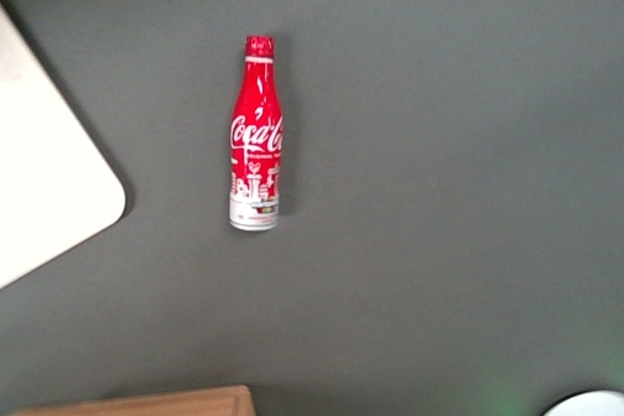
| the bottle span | 185 mm. |
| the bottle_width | 50 mm. |
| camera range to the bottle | 458 mm. |
